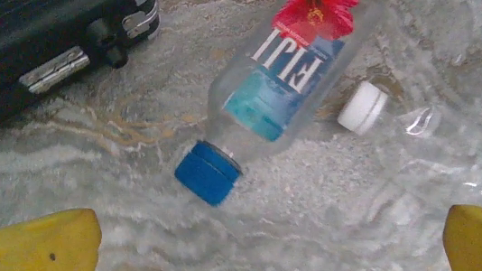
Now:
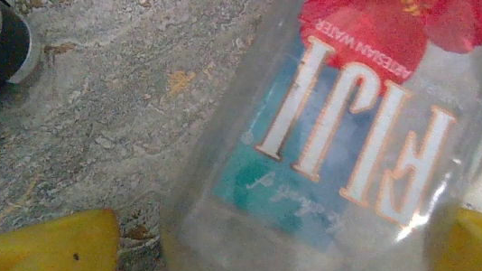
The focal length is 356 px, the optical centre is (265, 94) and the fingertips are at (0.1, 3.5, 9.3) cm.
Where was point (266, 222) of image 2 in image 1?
[249, 82]
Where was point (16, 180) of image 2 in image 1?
[135, 85]
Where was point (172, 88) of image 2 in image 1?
[213, 57]
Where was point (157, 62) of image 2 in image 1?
[207, 44]
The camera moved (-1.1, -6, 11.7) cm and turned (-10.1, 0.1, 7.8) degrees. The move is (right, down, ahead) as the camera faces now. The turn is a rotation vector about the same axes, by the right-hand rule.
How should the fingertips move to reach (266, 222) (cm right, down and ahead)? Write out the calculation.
In image 1: (249, 82)
Lens distortion: small
With the camera's turn undone = (249, 82) rotated by (10.1, -0.1, -7.8) degrees = (242, 21)
Parallax in y = 21 - 222 = -201 px
Pixels from centre = 21 - 94 = -73 px
Depth = (focal length × move down - pixels from centre × move ahead) / parallax = (356 × (-6) - (-73) × 11.7) / (-201) = (-2136 - (-854.1)) / (-201) = -1281.9 / (-201) = 6.4 cm
Right of the camera = (x - centre x) × depth / focal length = (266 - 265) × 6.4 / 356 = 0.0 cm
Down from the camera = (y - centre y) × depth / focal length = (222 - 94) × 6.4 / 356 = 2.3 cm
Offset = (right, down, depth) - fingertips = (0.0, 2.3, 6.4) - (0.1, 3.5, 9.3) = (-0.1, -1.2, -2.9) cm
Would closing now pinch that exact spot? no
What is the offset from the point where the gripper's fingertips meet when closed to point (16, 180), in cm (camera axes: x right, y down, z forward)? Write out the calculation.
In image 1: (135, 85)
Lens distortion: small
With the camera's turn undone = (135, 85) rotated by (10.1, -0.1, -7.8) degrees = (128, 40)
Parallax in y = 40 - 180 = -140 px
Pixels from centre = 40 - 94 = -54 px
Depth = (focal length × move down - pixels from centre × move ahead) / parallax = (356 × (-6) - (-54) × 11.7) / (-140) = (-2136 - (-631.8)) / (-140) = -1504.2 / (-140) = 10.7 cm
Right of the camera = (x - centre x) × depth / focal length = (16 - 265) × 10.7 / 356 = -7.5 cm
Down from the camera = (y - centre y) × depth / focal length = (180 - 94) × 10.7 / 356 = 2.6 cm
Offset = (right, down, depth) - fingertips = (-7.5, 2.6, 10.7) - (0.1, 3.5, 9.3) = (-7.6, -0.9, 1.4) cm
Would closing now pinch that exact spot? no
